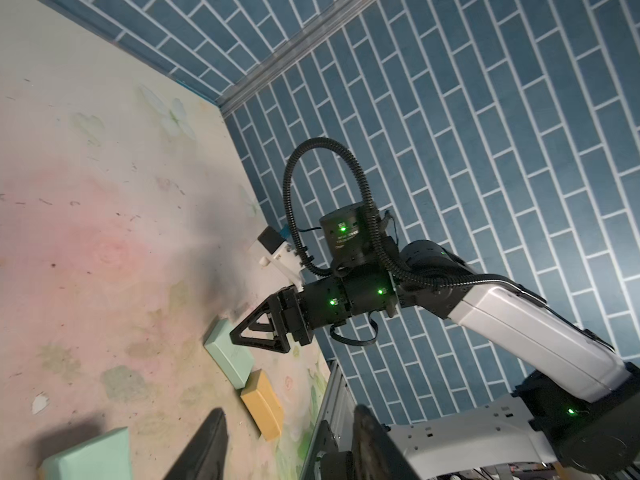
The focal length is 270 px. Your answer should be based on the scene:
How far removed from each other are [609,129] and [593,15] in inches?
7.38

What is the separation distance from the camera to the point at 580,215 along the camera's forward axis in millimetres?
597

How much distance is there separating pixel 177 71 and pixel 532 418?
783 mm

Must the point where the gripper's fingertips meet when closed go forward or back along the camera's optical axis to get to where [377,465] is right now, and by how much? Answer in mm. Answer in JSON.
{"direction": "back", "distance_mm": 25}

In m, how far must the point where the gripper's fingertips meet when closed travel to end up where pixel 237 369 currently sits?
0.295

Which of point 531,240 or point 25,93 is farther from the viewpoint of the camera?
point 531,240

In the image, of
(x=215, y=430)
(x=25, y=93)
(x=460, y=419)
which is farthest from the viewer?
(x=460, y=419)

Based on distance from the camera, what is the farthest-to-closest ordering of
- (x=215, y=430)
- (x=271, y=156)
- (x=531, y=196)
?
(x=271, y=156) > (x=531, y=196) > (x=215, y=430)

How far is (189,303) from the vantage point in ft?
1.093

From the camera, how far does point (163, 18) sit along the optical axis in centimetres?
43.1

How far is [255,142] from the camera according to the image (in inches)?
28.21

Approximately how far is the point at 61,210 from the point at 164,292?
0.419 ft

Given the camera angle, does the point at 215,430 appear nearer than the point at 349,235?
Yes

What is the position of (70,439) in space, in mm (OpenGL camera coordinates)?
(-190, -142, -175)

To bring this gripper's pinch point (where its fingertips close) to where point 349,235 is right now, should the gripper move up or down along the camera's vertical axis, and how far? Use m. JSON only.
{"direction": "up", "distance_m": 0.060}

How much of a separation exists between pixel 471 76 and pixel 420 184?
0.697 feet

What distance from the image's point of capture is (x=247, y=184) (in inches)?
25.54

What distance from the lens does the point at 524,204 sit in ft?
2.020

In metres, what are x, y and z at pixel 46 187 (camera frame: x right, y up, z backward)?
(-0.256, 0.047, -0.226)

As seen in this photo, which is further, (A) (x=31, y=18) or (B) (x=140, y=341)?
(A) (x=31, y=18)

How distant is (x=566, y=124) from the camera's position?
58.4cm

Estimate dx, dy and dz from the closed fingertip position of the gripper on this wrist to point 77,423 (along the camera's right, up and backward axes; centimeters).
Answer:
(-18.0, -7.9, -9.1)

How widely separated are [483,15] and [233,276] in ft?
2.216

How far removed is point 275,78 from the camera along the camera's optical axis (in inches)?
26.82

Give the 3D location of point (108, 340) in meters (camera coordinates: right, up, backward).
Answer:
(-0.198, -0.088, -0.225)

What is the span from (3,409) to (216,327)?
21.6cm

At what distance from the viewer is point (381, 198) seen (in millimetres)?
676
